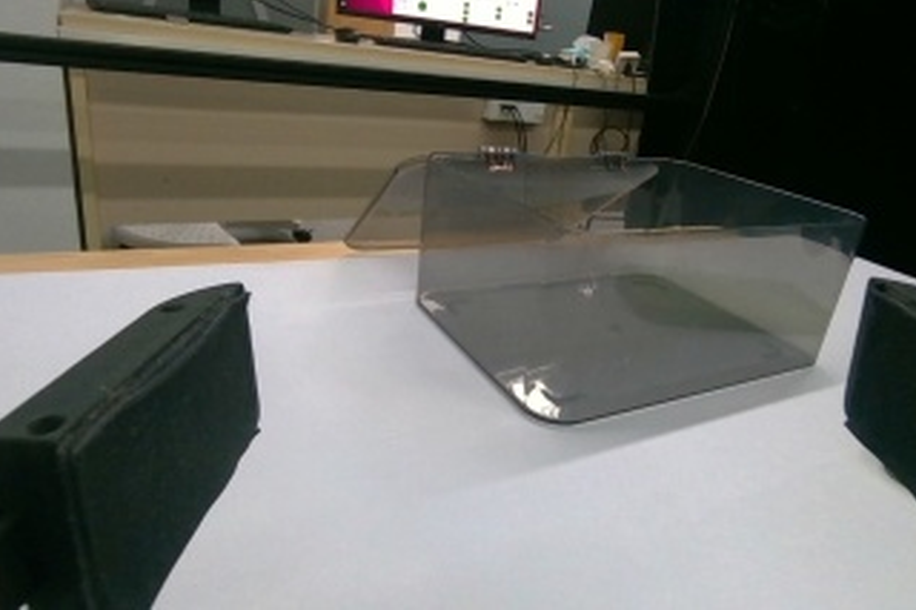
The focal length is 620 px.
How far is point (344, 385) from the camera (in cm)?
30.9
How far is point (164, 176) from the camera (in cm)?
133.4
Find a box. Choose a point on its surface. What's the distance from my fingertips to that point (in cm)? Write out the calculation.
Where the fingertips would meet: pixel (541, 302), depth ≈ 11.2 cm
Box: pixel (628, 282), depth ≈ 28.1 cm
Forward = object depth − fingertip depth = 28.1 − 11.2 = 16.9 cm
Right of the fingertips ≈ 5.6 cm
Down from the fingertips ≈ 0.1 cm
Straight-line distance = √(forward² + right² + down²) = √(16.9² + 5.6² + 0.1²) = 17.8 cm
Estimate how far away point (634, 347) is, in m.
0.299
